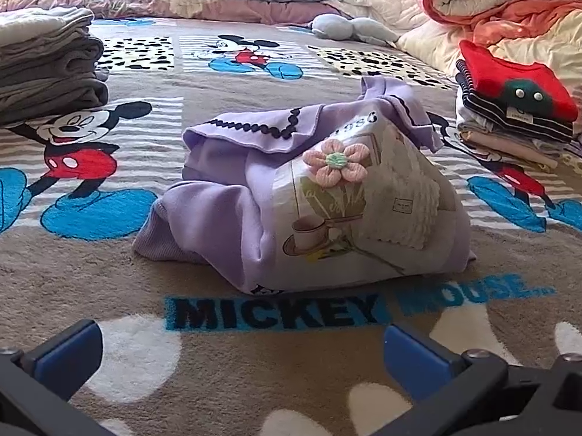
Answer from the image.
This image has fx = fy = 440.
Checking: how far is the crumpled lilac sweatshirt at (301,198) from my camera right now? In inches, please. 10.8 in.
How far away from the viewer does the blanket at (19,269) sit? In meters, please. 0.314 m.
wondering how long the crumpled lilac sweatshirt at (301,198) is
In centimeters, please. 22.5 cm.
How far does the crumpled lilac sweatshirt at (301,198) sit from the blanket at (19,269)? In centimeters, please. 22.4 cm.
